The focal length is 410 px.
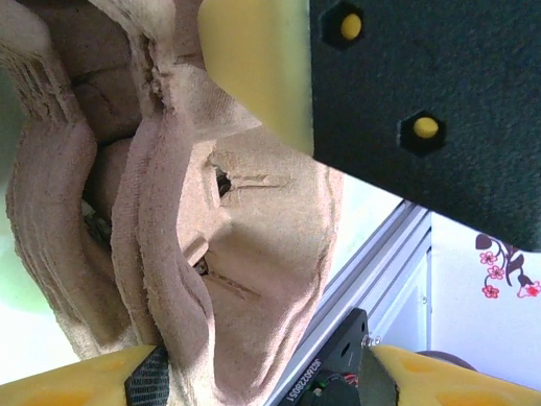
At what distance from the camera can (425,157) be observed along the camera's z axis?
2.09 inches

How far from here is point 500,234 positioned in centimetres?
5.2

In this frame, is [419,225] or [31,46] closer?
[31,46]

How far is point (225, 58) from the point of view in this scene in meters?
0.072

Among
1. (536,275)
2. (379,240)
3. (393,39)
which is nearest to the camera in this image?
(393,39)

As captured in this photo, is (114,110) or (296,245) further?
(296,245)

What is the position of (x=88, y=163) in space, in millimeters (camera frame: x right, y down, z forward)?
(-44, -9, 97)

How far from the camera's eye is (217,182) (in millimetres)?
167

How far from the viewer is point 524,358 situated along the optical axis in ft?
1.798

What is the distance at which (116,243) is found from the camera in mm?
84

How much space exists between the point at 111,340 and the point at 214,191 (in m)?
0.071

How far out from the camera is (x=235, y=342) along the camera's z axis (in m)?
0.140

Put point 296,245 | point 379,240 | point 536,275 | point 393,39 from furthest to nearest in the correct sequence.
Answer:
point 536,275, point 379,240, point 296,245, point 393,39

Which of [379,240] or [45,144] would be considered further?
[379,240]

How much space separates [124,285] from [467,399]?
0.068m

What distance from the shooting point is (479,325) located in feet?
1.862

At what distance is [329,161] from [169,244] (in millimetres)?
40

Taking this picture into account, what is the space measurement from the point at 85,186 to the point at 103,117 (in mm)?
18

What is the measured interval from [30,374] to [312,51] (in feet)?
0.515

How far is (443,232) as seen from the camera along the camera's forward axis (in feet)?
1.792

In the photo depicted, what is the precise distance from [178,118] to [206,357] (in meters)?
0.054

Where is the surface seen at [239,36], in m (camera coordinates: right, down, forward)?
(-0.005, -0.026, 0.065)

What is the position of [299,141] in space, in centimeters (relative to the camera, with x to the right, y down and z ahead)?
(0.4, -0.9, 6.1)
